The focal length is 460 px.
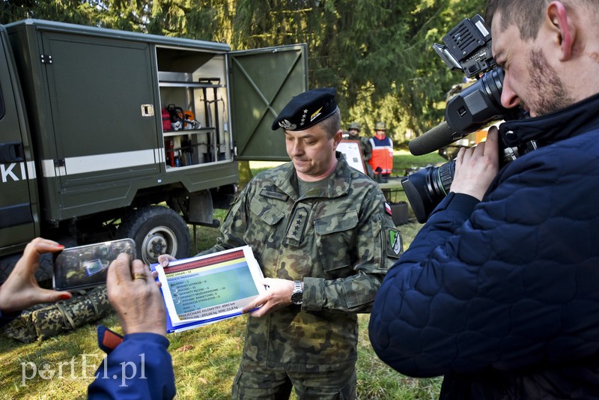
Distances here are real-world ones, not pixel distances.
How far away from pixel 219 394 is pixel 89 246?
223 cm

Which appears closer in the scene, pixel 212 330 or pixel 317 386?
pixel 317 386

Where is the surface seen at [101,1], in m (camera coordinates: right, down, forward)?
(-3.87, -3.87, 8.91)

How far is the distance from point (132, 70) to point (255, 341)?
365 cm

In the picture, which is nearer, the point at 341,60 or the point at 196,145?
the point at 196,145

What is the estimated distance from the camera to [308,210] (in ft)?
6.77

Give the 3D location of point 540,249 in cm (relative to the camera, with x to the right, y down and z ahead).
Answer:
(41, 8, 77)

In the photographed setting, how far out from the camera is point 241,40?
8945 mm

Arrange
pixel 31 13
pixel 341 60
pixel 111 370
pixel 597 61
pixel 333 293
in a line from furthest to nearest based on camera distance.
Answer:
pixel 341 60
pixel 31 13
pixel 333 293
pixel 111 370
pixel 597 61

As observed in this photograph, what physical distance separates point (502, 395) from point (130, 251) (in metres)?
1.01

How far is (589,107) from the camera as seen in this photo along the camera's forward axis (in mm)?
815

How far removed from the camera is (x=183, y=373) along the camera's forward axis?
11.2 ft

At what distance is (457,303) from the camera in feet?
2.79

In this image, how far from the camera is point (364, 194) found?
2.05 metres

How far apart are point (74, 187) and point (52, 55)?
1193 mm

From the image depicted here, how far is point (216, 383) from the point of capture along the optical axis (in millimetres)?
3293

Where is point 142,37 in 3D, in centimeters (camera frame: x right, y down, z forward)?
(-163, -169, 476)

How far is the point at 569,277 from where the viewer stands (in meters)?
0.77

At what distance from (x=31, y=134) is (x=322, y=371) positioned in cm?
345

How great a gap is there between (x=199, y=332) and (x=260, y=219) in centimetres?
238

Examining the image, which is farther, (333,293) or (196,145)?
(196,145)

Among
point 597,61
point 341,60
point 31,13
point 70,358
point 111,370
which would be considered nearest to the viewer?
point 597,61

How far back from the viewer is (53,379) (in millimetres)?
3320
